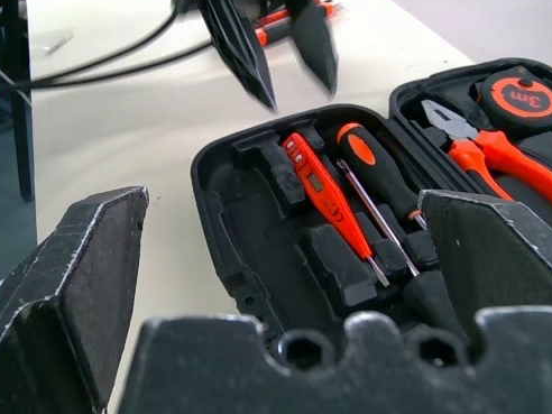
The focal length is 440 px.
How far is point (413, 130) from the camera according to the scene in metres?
0.30

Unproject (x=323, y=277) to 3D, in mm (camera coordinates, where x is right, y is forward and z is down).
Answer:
(26, 243, 38)

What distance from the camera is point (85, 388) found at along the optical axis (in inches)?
2.57

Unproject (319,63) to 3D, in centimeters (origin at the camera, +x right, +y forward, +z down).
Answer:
(2.9, 29.7, -9.7)

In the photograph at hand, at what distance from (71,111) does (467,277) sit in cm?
36.6

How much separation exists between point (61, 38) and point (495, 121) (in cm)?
42.2

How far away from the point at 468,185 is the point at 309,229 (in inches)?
3.88

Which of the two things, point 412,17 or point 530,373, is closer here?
point 530,373

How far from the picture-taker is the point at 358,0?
19.56 inches

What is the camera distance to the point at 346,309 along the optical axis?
231 mm

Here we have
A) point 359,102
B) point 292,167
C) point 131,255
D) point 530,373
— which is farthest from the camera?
point 359,102

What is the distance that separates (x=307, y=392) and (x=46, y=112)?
395mm

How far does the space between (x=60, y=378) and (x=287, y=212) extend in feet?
0.73

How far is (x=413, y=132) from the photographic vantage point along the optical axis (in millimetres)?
299

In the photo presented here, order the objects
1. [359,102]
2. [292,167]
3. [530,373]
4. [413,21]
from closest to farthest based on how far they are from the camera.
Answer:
[530,373] → [292,167] → [359,102] → [413,21]

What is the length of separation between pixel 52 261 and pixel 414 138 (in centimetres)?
27.1

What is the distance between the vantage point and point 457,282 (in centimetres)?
9.0

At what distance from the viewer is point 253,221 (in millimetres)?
278

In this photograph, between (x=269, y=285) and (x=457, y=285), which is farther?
(x=269, y=285)

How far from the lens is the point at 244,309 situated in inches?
8.65

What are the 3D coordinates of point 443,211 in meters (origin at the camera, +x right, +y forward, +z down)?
(0.034, 0.092, 0.001)

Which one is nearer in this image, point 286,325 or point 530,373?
point 530,373

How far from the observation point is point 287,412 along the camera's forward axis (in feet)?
0.14
